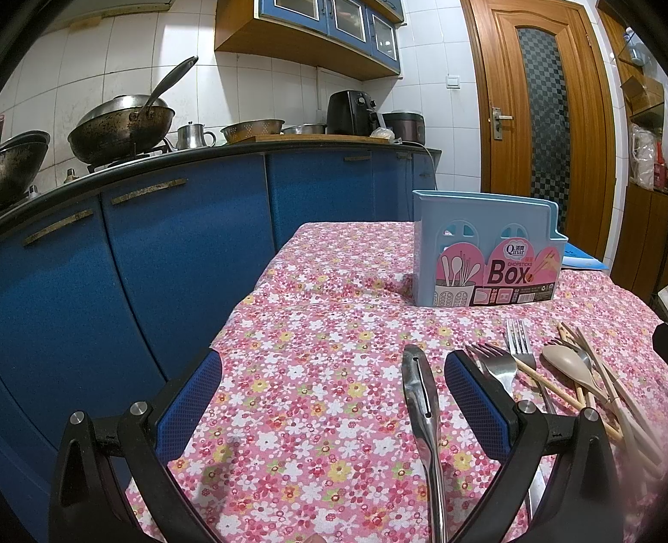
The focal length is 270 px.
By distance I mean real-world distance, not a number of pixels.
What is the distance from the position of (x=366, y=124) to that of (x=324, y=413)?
126.0cm

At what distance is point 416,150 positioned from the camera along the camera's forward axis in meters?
1.19

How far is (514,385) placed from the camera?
0.15 metres

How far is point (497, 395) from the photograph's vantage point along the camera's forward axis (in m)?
0.07

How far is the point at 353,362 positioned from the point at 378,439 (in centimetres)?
6.9

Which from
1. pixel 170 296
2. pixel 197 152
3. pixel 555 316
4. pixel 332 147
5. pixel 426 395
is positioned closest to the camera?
pixel 426 395

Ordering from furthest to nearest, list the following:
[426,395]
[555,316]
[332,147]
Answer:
[332,147]
[555,316]
[426,395]

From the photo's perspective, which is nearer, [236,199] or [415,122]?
[236,199]

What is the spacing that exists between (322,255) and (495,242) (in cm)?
24.7

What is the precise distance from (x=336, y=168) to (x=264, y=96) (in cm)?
65.3

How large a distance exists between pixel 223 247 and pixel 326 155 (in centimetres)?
40.7

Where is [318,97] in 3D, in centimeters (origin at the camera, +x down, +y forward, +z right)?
(-99.6, 127.5, -8.8)

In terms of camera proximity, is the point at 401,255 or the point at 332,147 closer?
the point at 401,255

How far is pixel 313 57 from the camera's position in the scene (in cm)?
104.4

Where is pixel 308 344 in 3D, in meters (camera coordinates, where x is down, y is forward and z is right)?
(0.061, 0.217, -0.022)

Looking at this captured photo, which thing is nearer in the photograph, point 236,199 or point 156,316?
point 156,316

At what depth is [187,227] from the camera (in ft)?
1.52

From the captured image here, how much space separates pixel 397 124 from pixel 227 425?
1.52 m

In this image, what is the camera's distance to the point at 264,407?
156mm

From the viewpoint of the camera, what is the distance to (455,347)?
19.7 centimetres

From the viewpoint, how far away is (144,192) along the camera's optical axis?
1.201 feet

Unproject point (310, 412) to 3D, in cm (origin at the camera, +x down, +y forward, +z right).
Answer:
(9.0, 15.3, -1.5)

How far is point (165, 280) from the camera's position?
449mm
